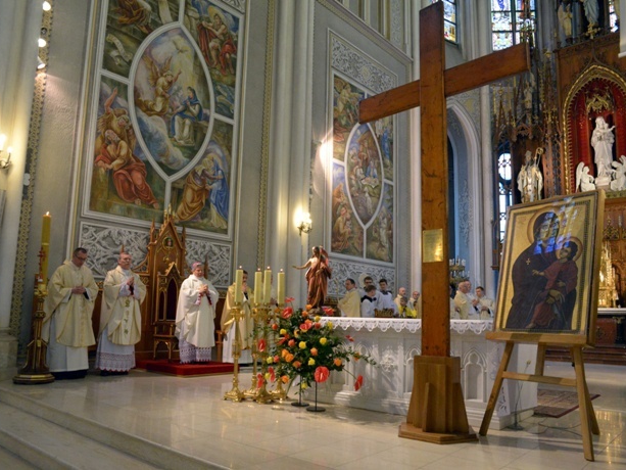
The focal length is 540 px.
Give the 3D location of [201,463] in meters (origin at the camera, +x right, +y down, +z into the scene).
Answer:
(-0.74, 1.51, 3.58)

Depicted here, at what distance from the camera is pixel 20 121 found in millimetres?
7672

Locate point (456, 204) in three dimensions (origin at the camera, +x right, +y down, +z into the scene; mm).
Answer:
(5350, -1119, 20043)

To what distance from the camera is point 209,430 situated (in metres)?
4.48

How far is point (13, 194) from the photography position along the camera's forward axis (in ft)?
24.8

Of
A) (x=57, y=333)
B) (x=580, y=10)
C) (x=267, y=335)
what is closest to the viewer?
(x=267, y=335)

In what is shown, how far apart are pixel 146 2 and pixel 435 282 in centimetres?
818

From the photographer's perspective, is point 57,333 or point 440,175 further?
point 57,333

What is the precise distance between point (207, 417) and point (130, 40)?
7221 mm

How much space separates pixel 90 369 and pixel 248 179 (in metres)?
4.95

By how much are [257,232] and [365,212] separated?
3628 millimetres

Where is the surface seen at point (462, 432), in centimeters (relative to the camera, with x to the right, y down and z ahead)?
(120, 159, 435)

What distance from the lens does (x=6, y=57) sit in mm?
7493

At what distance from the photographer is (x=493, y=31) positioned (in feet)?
67.8

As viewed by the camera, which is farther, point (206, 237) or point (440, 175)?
point (206, 237)

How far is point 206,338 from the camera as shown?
364 inches

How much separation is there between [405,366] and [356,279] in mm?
7787

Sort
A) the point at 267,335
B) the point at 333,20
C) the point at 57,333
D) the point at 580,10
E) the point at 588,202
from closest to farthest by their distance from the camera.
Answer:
1. the point at 588,202
2. the point at 267,335
3. the point at 57,333
4. the point at 333,20
5. the point at 580,10

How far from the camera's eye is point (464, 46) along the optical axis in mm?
20026

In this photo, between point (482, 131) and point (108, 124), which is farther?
point (482, 131)

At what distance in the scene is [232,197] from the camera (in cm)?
1107

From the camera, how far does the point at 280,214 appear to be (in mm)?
11716

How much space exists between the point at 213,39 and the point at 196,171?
287 centimetres
